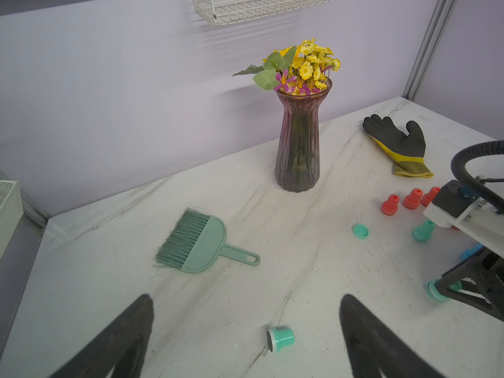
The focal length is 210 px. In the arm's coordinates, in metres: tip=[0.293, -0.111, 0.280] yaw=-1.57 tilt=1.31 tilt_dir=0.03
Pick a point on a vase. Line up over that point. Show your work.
Vase: at (298, 166)
Going straight down, the gripper lands: below the image
Error right in the image ≈ 0.085 m
Error up in the image ≈ 0.327 m
Image right, in the arm's axes = (cos(yaw), sin(yaw)) = (cos(-1.57), sin(-1.57)) = (0.001, -1.000)
Image up, in the arm's axes = (-sin(yaw), cos(yaw)) = (1.000, 0.001)
Move = error right × image right + error up × image up = 0.085 × (0.001, -1.000) + 0.327 × (1.000, 0.001) = (0.327, -0.085) m
New position = tip + move = (0.293, -0.111) + (0.327, -0.085) = (0.620, -0.196) m
Length of the move = √(0.327² + (-0.085)²) = 0.338 m
Lined up before moving (within 0.02 m)? 0.338 ≥ 0.02, so no
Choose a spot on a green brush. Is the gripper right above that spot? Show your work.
Green brush: at (193, 246)
Going straight down, the gripper lands: below the image
Error right in the image ≈ -0.135 m
Error up in the image ≈ 0.197 m
Image right, in the arm's axes = (cos(yaw), sin(yaw)) = (cos(-1.57), sin(-1.57)) = (0.001, -1.000)
Image up, in the arm's axes = (-sin(yaw), cos(yaw)) = (1.000, 0.001)
Move = error right × image right + error up × image up = -0.135 × (0.001, -1.000) + 0.197 × (1.000, 0.001) = (0.197, 0.135) m
New position = tip + move = (0.293, -0.111) + (0.197, 0.135) = (0.490, 0.024) m
Length of the move = √(0.197² + 0.135²) = 0.239 m
Lined up (within 0.02 m)? 0.239 ≥ 0.02, so no
